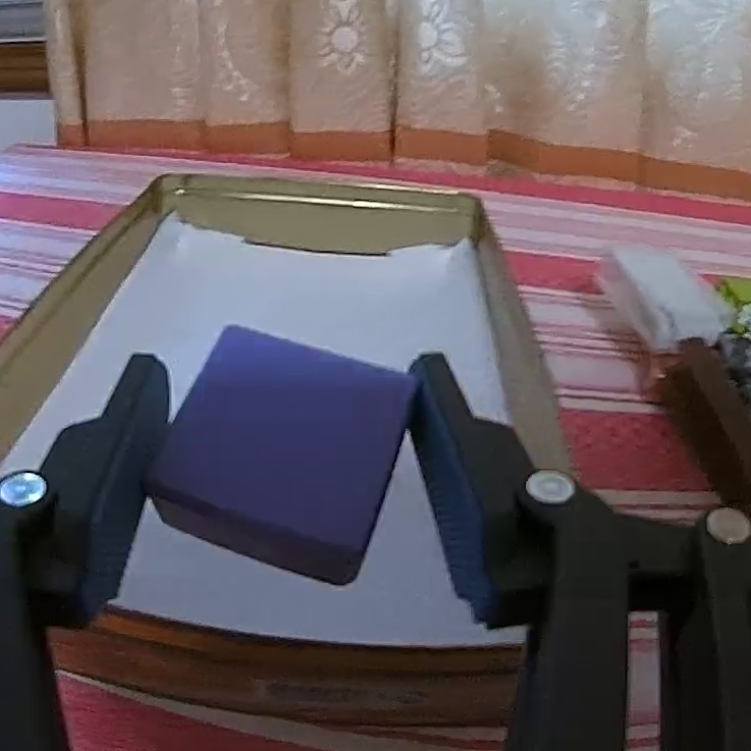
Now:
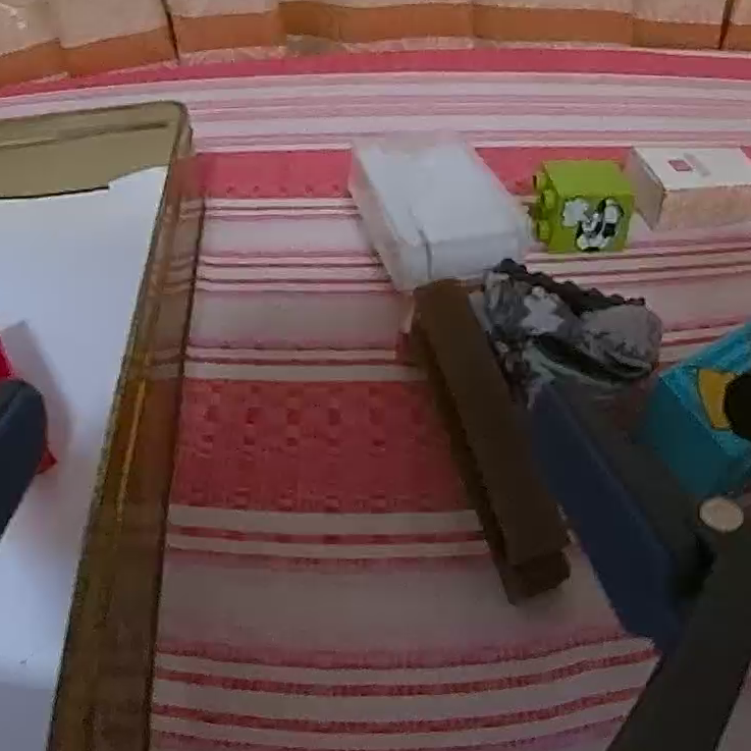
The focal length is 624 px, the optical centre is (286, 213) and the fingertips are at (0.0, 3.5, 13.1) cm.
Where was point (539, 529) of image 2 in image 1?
out of view
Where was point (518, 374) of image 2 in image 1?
[746, 397]
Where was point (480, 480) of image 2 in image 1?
[735, 464]
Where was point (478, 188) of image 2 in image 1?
[693, 286]
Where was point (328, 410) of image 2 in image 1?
[605, 427]
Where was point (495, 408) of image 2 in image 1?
[737, 414]
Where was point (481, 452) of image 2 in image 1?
[738, 444]
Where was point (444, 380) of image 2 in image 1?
[704, 401]
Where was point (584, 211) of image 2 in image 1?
out of view
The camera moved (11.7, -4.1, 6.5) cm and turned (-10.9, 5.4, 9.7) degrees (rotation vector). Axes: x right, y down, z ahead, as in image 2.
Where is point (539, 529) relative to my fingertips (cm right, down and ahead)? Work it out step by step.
Match in image 1: out of view, so can't triangulate
Estimated depth ≈ 13.4 cm
Right of the camera ≈ 6.4 cm
Down from the camera ≈ 8.0 cm
Offset = (right, down, depth) - fingertips = (6.4, 8.0, 13.4) - (0.0, 3.5, 13.1) = (6.4, 4.5, 0.3) cm
If I closed now, would that point be between the fingertips? no
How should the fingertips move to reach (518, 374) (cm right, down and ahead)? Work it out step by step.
Match in image 1: (746, 397)
Lens distortion: too large to triangulate
Estimated depth ≈ 17.2 cm
Right of the camera ≈ 6.9 cm
Down from the camera ≈ 4.8 cm
Offset = (right, down, depth) - fingertips = (6.9, 4.8, 17.2) - (0.0, 3.5, 13.1) = (6.9, 1.3, 4.1) cm
If I closed now, would that point be between the fingertips? no
